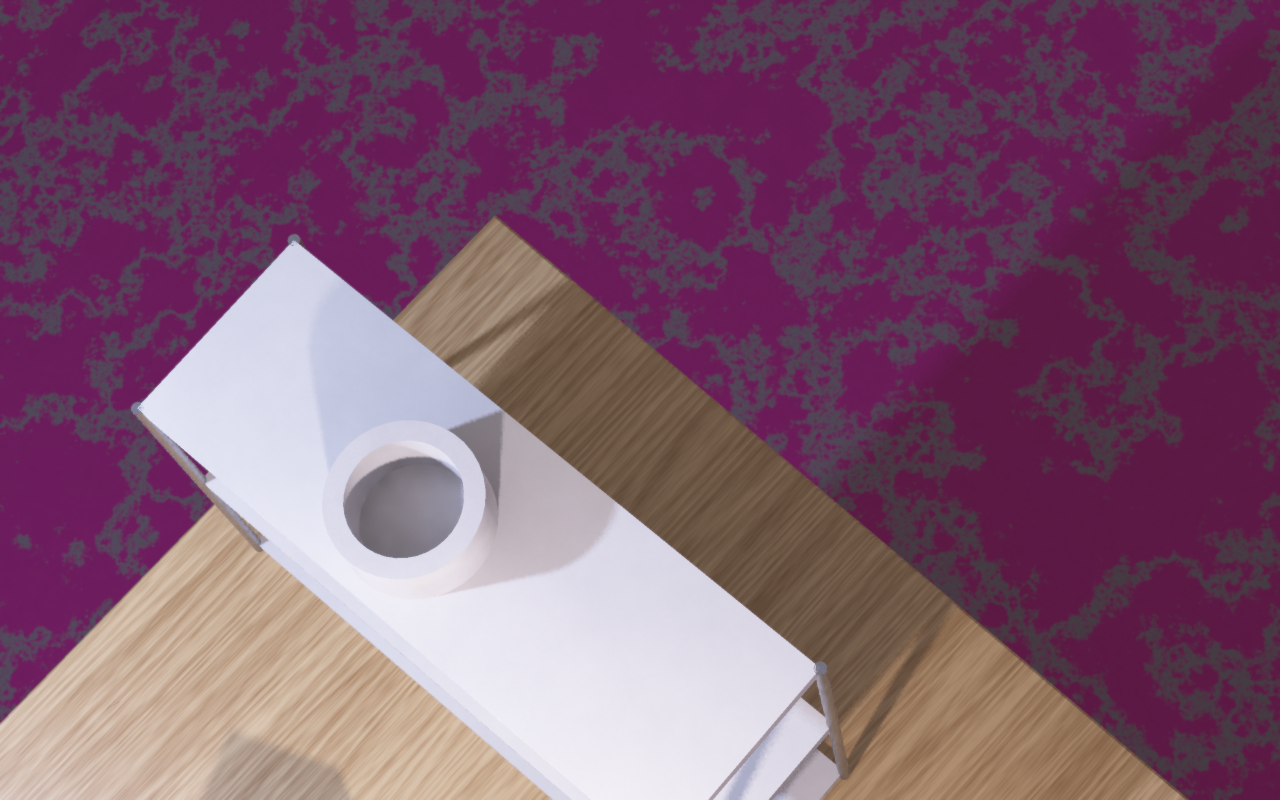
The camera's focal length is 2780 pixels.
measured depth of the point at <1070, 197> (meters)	3.14
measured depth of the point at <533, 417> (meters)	2.13
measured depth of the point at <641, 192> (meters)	3.20
